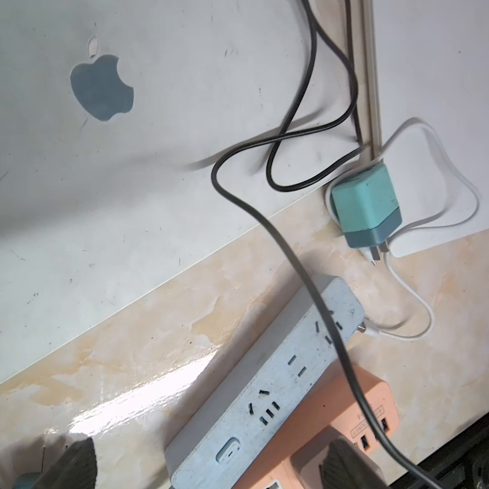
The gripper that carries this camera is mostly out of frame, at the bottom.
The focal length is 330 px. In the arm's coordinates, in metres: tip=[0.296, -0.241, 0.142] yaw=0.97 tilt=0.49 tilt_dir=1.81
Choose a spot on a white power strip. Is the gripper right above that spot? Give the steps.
White power strip: pixel (229, 430)
Spot straight below the gripper: (139, 337)
Offset right in the picture: about 0.054 m
Offset up in the picture: about -0.059 m
Picture right, in the arm's axes = (cos(yaw), sin(yaw)) = (cos(0.97), sin(0.97)) = (0.565, 0.825)
Picture up, in the arm's axes = (-sin(yaw), cos(yaw)) = (-0.825, 0.565)
Move = offset right * picture right + offset up * picture up = 0.054 * (0.565, 0.825) + (-0.059) * (-0.825, 0.565) = (0.079, 0.011) m
Target = tip + move = (0.296, -0.241) + (0.079, 0.011) = (0.375, -0.230) m
Distance to move = sqrt(0.079^2 + 0.011^2) = 0.080 m
Lined up (within 0.02 m)? 0.080 >= 0.02, so no
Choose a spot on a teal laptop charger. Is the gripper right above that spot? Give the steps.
Teal laptop charger: pixel (366, 209)
Spot straight below the gripper: (139, 337)
Offset right in the picture: about 0.151 m
Offset up in the picture: about 0.078 m
Picture right, in the arm's axes = (cos(yaw), sin(yaw)) = (cos(0.97), sin(0.97)) = (0.565, 0.825)
Picture up, in the arm's axes = (-sin(yaw), cos(yaw)) = (-0.825, 0.565)
Move = offset right * picture right + offset up * picture up = 0.151 * (0.565, 0.825) + 0.078 * (-0.825, 0.565) = (0.021, 0.169) m
Target = tip + move = (0.296, -0.241) + (0.021, 0.169) = (0.317, -0.072) m
Distance to move = sqrt(0.021^2 + 0.169^2) = 0.170 m
Lined up (within 0.02 m)? 0.170 >= 0.02, so no
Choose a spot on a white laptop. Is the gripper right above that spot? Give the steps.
White laptop: pixel (464, 50)
Spot straight below the gripper: (139, 337)
Offset right in the picture: about 0.261 m
Offset up in the picture: about 0.199 m
Picture right, in the arm's axes = (cos(yaw), sin(yaw)) = (cos(0.97), sin(0.97)) = (0.565, 0.825)
Picture up, in the arm's axes = (-sin(yaw), cos(yaw)) = (-0.825, 0.565)
Move = offset right * picture right + offset up * picture up = 0.261 * (0.565, 0.825) + 0.199 * (-0.825, 0.565) = (-0.017, 0.328) m
Target = tip + move = (0.296, -0.241) + (-0.017, 0.328) = (0.279, 0.087) m
Distance to move = sqrt((-0.017)^2 + 0.328^2) = 0.328 m
Lined up (within 0.02 m)? 0.328 >= 0.02, so no
